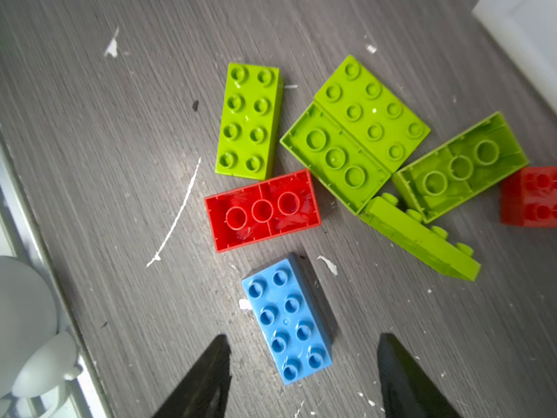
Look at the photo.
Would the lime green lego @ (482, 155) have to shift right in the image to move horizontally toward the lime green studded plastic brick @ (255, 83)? No
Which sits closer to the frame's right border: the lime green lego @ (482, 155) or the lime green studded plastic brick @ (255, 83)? The lime green lego
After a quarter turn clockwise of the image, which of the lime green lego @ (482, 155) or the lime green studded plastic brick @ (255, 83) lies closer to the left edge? The lime green lego
